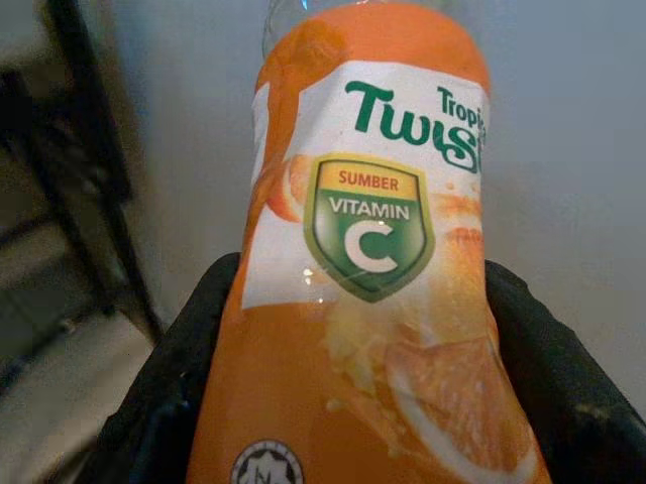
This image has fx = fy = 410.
How much distance separates the camera from point <101, 171>? -> 49.1 cm
With point <276, 68> as zero, what's the depth of point <111, 306>? -> 75.7 cm
How far is point <397, 192> located from point <111, 306>? -> 91.5 cm
